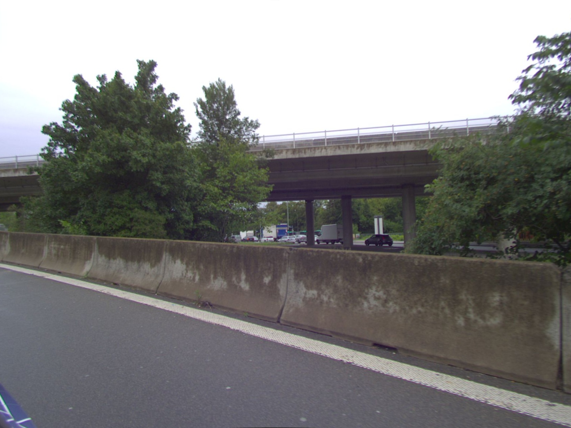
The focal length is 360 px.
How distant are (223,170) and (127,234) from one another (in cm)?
597

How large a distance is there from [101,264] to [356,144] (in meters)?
21.3

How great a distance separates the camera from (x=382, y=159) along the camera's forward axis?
26.2 meters

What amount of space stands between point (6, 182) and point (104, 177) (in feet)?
95.3

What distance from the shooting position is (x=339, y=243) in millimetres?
53627

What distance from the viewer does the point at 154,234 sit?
11.5 metres

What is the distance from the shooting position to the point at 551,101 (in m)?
4.10

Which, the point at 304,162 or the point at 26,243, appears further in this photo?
the point at 304,162

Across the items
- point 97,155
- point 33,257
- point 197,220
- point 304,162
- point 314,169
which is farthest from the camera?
point 314,169

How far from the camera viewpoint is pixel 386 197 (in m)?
42.6

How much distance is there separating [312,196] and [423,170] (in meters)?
18.8

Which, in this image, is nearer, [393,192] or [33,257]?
[33,257]

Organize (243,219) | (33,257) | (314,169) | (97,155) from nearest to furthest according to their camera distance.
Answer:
(33,257) → (97,155) → (243,219) → (314,169)

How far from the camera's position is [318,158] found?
25.3 meters

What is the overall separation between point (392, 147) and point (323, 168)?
20.1 ft

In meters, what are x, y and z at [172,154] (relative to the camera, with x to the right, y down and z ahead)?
(-3.64, -1.87, 11.40)

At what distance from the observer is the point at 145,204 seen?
11886mm

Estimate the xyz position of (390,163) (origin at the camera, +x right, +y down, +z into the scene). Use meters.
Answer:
(8.07, -3.73, 27.40)

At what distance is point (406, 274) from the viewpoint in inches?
710

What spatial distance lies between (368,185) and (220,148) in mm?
20171

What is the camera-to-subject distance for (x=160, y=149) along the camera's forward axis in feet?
41.1

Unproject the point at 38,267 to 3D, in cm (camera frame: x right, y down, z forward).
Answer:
(-722, 152, 1025)
